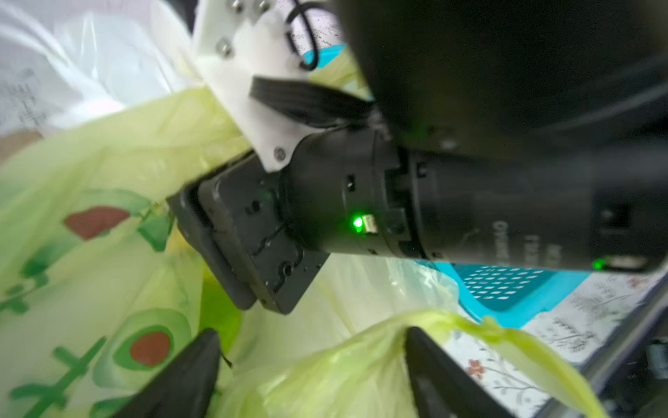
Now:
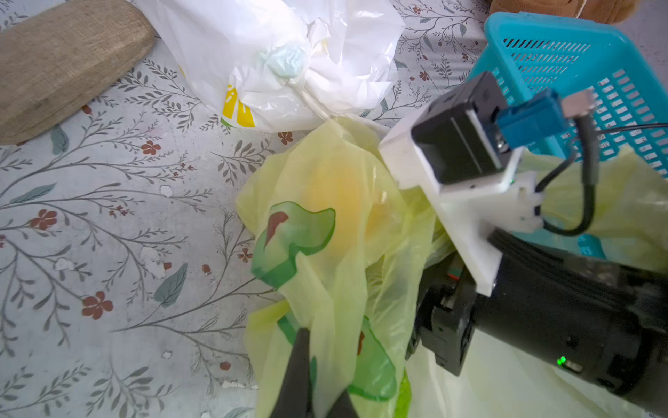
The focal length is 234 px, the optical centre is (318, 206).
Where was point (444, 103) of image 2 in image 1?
moved
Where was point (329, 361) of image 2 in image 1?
moved
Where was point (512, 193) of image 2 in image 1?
moved
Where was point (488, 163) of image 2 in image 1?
moved
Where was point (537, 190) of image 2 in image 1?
moved
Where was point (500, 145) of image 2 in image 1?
moved
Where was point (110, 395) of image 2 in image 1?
out of view
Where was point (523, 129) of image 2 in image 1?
moved
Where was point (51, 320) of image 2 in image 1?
out of view
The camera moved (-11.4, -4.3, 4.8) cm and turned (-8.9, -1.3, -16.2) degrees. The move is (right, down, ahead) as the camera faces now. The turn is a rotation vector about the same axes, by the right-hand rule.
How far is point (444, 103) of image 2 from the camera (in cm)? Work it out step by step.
In image 1: it moved, so can't triangulate
Depth by eye ≈ 9.4 cm
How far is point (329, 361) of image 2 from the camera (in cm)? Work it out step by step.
In image 1: it moved, so can't triangulate
Depth by eye ≈ 7.3 cm
